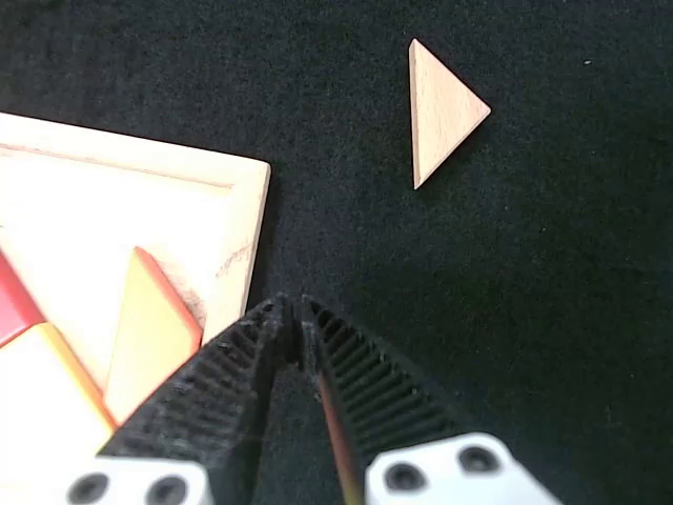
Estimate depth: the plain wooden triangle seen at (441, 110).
154 millimetres
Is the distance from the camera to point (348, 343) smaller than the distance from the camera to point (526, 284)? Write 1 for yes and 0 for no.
1
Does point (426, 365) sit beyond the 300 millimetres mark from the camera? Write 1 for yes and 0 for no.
0
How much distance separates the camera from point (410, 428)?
86 millimetres
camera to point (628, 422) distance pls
159 millimetres
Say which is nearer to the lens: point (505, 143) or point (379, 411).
Point (379, 411)
